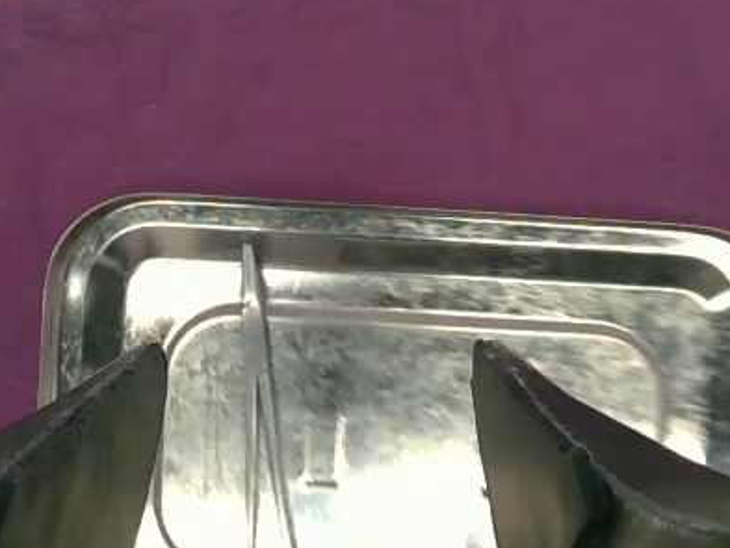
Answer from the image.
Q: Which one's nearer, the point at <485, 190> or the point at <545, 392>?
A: the point at <545, 392>
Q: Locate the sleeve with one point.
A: no sleeve visible
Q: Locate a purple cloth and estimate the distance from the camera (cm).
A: <535, 60>, 24.0 centimeters
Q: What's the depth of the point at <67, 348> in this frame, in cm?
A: 24.3 centimeters
